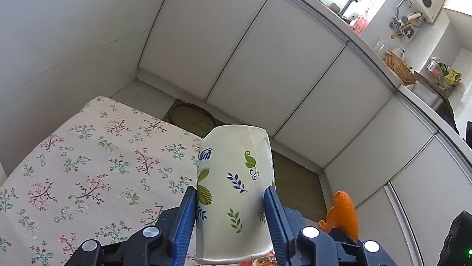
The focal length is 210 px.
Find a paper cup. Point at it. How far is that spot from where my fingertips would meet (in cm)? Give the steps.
Where the fingertips would meet: at (231, 196), depth ~ 13.1 cm
Paper cup: at (234, 157), depth ~ 11.7 cm
Forward = object depth - fingertip depth = 11.7 - 13.1 = -1.4 cm
Right of the fingertips ~ 0.2 cm
Down from the fingertips ~ -2.6 cm
Straight-line distance = sqrt(forward**2 + right**2 + down**2) = sqrt((-1.4)**2 + 0.2**2 + (-2.6)**2) = 3.0 cm
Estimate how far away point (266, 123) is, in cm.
105.6
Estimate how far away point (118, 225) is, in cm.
27.0
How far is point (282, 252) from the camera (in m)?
0.071
